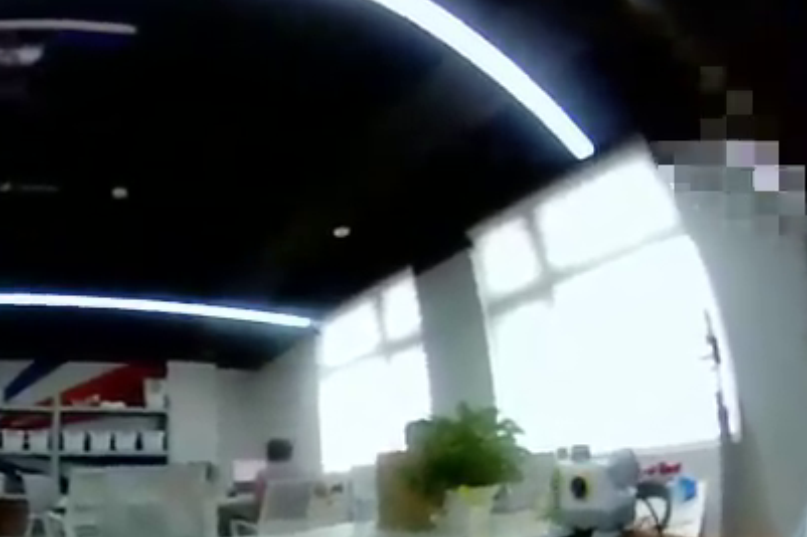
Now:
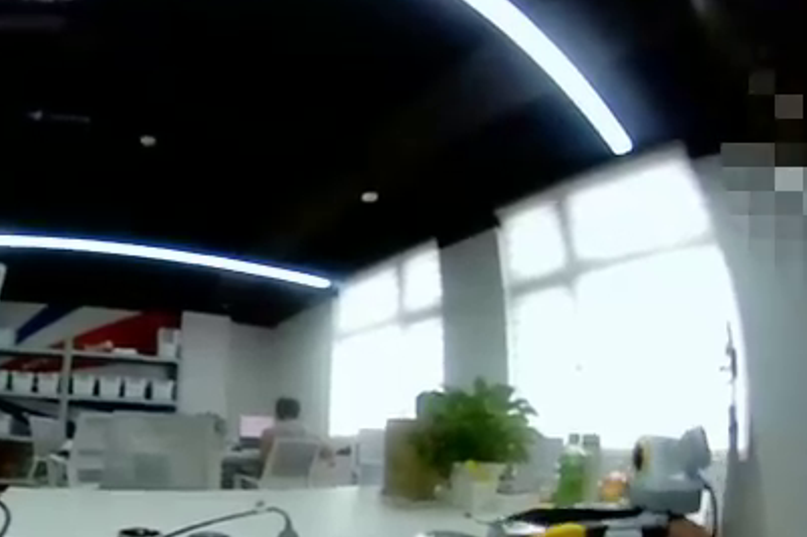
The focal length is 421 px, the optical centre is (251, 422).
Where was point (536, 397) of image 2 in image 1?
[520, 416]
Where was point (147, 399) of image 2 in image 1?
[139, 450]
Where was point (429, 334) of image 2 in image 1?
[413, 362]
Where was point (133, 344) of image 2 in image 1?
[121, 397]
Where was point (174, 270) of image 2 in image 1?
[156, 320]
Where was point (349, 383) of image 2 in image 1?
[337, 418]
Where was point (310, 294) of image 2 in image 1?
[292, 334]
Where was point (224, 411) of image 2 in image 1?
[216, 457]
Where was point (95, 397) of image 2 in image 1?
[86, 451]
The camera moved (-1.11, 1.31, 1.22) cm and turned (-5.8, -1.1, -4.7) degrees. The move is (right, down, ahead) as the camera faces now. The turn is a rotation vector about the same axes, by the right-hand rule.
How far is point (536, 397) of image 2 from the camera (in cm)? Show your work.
In image 1: (520, 416)
Lens distortion: too large to triangulate
Depth ≈ 231.9 cm
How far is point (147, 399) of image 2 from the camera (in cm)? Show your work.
In image 1: (139, 450)
Lens distortion: small
With the camera's turn undone = (139, 450) rotated by (5.8, 1.1, 4.7) degrees = (148, 398)
Shift in x = 148 − 147 = 1 px, too small to triangulate
Depth ≈ 515.0 cm
